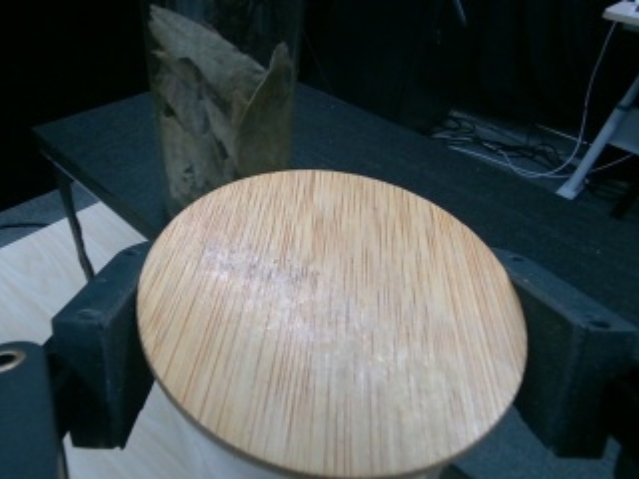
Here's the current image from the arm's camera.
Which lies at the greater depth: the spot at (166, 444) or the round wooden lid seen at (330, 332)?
The spot at (166, 444).
